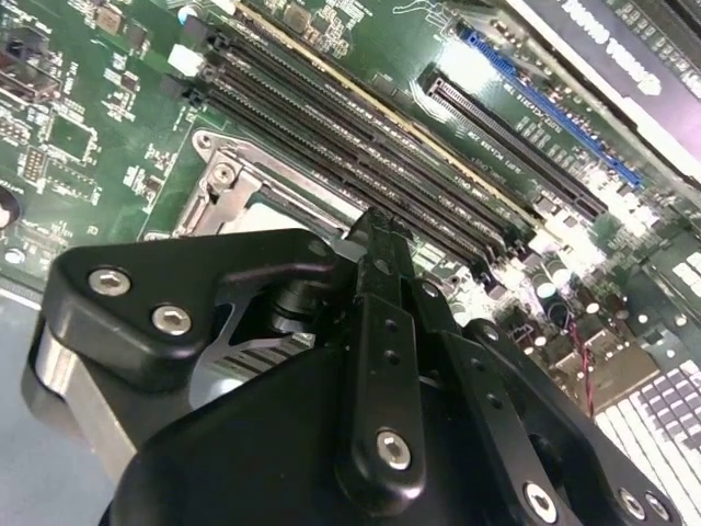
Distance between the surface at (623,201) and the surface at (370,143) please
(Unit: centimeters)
11.0
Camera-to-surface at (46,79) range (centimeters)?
15.6
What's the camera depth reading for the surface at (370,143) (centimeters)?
16.5
